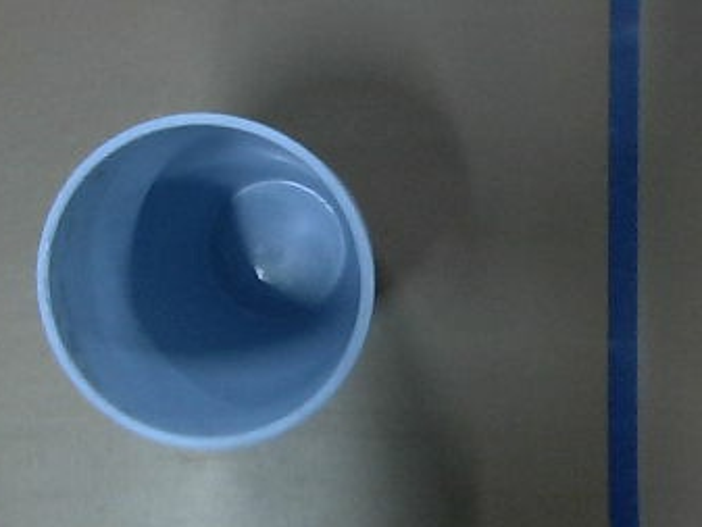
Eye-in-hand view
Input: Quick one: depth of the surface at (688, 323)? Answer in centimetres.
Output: 31.9 cm
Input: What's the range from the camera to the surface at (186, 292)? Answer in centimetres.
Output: 30.8 cm
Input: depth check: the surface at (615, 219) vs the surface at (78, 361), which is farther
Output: The surface at (615, 219)
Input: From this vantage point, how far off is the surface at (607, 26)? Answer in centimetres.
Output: 31.1 cm
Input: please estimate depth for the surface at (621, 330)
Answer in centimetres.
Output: 32.1 cm
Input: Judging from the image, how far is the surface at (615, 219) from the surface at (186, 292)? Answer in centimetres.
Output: 14.2 cm
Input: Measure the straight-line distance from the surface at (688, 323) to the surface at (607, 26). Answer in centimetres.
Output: 10.3 cm
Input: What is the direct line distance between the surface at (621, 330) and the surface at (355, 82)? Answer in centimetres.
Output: 12.3 cm
